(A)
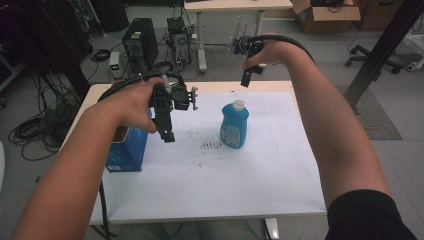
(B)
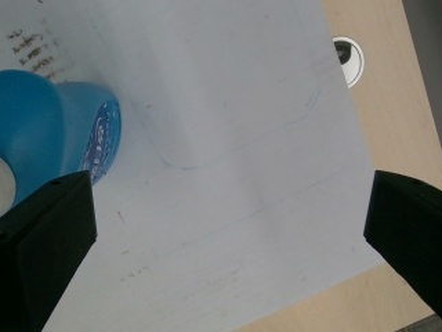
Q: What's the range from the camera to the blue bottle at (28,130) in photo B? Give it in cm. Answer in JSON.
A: {"answer_cm": 12.6}
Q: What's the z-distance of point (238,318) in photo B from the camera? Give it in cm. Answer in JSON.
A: {"answer_cm": 34.3}
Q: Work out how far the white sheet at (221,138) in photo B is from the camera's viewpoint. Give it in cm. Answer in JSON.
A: {"answer_cm": 30.1}
